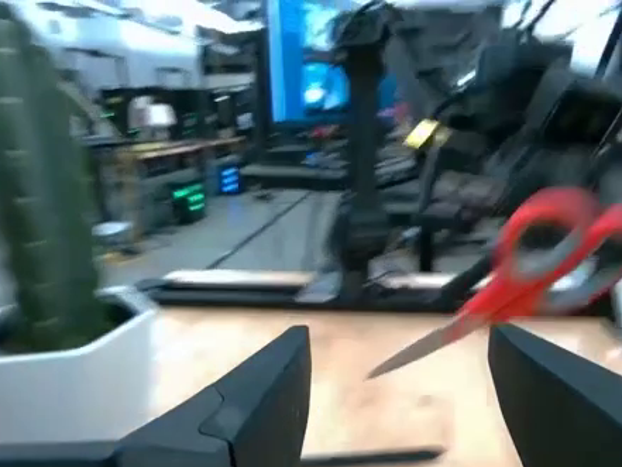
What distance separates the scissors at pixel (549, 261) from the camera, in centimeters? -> 23.0
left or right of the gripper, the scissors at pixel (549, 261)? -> right
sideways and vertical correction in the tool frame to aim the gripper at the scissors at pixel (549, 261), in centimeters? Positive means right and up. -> (8.8, -2.5)
